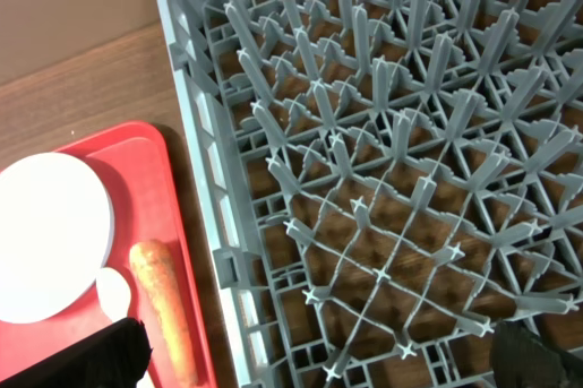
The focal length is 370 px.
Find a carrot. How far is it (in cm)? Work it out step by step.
Location: (151, 256)
Opposite edges: (146, 242), (181, 384)
Span in the image = √((181 − 146)² + (384 − 242)²) = 146 px
Physical span ≈ 13.6 cm
Distance = focal length × physical span / span in the image = 370 × 13.6 / 146 = 34.5 cm
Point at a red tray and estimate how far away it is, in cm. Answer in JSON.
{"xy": [1, 346], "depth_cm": 39.3}
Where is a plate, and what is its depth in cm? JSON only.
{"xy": [40, 225], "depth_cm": 41.3}
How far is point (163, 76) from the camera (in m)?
0.435
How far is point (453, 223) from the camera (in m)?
0.327
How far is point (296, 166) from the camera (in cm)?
37.1
